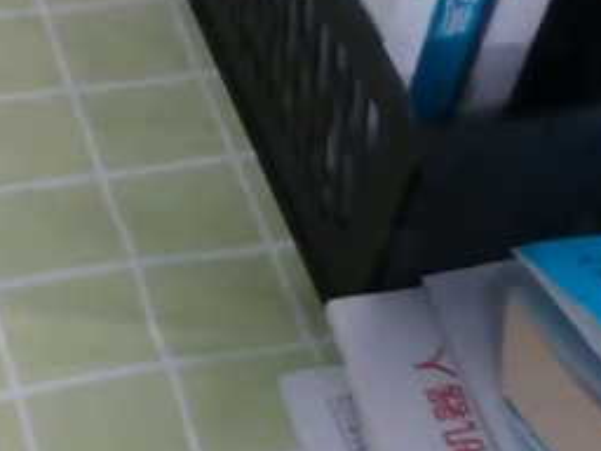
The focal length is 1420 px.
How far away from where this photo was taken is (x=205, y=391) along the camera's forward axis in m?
0.451

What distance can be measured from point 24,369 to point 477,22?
0.174m

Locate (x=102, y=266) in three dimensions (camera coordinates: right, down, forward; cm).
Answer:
(-6.6, 1.4, 47.6)

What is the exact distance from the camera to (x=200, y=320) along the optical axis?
0.469 metres

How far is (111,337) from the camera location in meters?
0.458

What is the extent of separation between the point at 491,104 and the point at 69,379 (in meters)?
0.160

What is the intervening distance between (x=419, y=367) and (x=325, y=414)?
0.116 feet

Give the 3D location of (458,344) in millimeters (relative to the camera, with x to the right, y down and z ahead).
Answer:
(49, 37, 442)

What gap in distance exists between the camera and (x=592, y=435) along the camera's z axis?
390 millimetres

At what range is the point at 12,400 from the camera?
0.437 meters

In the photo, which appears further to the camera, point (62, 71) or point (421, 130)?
point (62, 71)

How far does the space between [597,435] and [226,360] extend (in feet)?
0.422

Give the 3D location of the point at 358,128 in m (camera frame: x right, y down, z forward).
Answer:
(0.017, -0.029, 0.435)

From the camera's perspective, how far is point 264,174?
1.688 feet

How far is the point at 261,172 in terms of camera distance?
1.690ft

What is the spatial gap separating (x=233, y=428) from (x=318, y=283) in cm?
6.4

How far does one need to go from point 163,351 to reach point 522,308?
11.7cm

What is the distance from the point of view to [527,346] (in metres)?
0.416

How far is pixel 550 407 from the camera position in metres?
0.407
